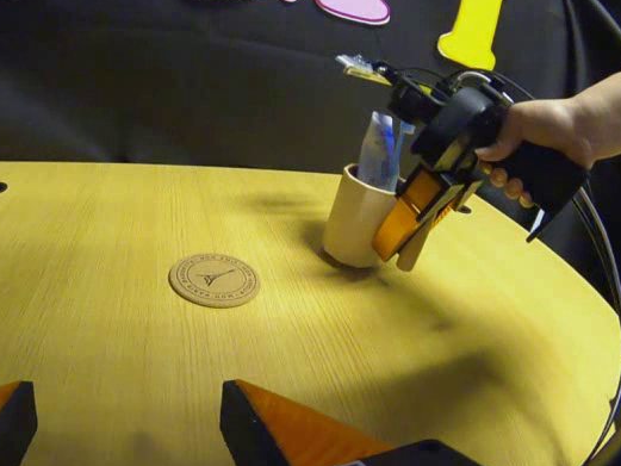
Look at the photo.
Query: In this picture, how far from the camera is the spot at pixel (23, 36)? Give it in millimetres. No need to be exact. Number only.
Result: 352
Query: Tell me: the spot at pixel (238, 149) or the spot at pixel (144, 243), which is nearer the camera?
Result: spot at pixel (144, 243)
Query: Distance of the spot at pixel (367, 391) from the lens? Give it in millimetres. No need to be exact. Number only.
Result: 283
Query: Who is nearer to the camera, the spot at pixel (398, 203) or the spot at pixel (177, 387)?
Result: spot at pixel (177, 387)
